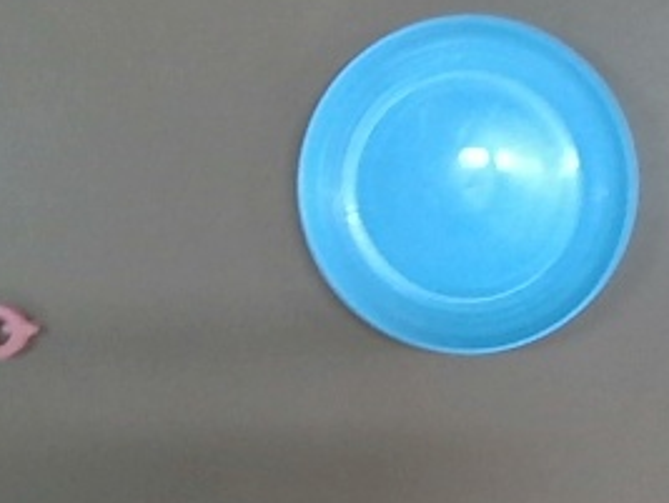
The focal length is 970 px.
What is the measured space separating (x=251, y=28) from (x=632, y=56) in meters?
0.231

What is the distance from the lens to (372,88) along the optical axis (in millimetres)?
587

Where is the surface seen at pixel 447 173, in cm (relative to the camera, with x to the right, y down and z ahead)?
(6.9, -4.7, 58.6)

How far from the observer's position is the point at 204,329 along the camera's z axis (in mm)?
620

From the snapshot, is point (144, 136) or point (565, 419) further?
point (144, 136)

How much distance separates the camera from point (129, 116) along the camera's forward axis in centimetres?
62.4

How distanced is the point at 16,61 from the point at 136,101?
0.077 metres

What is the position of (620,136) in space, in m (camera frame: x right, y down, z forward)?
(0.167, -0.068, 0.553)

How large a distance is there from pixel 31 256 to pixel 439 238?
0.252 m

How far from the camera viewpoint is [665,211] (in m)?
0.569

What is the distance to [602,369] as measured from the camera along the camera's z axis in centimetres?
57.8

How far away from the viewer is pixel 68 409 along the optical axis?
0.636 meters

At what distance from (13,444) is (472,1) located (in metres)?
0.394

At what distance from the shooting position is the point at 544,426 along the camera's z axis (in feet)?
1.919

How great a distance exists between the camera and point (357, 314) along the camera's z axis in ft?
1.978

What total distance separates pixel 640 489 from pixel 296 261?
255mm

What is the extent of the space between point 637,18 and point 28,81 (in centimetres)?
37.1

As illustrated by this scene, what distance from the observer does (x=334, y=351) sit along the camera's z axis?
1.989 ft

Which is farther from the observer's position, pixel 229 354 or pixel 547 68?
pixel 229 354

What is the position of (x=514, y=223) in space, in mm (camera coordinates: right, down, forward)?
(109, -17, 579)
